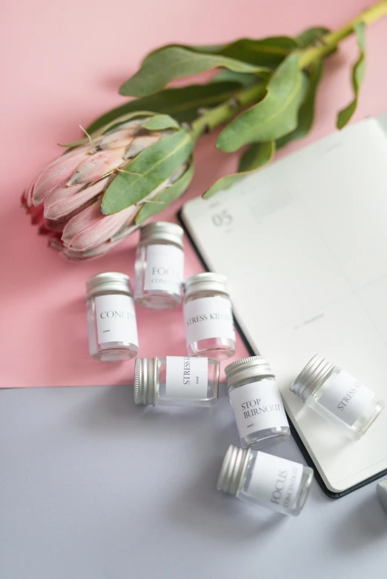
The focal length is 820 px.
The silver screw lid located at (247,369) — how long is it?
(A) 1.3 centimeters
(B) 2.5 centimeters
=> (B)
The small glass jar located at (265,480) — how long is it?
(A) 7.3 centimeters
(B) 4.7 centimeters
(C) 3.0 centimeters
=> (B)
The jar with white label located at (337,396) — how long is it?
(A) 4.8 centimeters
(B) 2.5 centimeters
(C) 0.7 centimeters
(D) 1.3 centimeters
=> (A)
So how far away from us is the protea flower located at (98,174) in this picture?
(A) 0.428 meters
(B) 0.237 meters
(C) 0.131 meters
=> (A)
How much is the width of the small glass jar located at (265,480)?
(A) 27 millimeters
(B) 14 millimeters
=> (A)
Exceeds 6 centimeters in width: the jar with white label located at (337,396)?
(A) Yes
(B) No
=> (B)
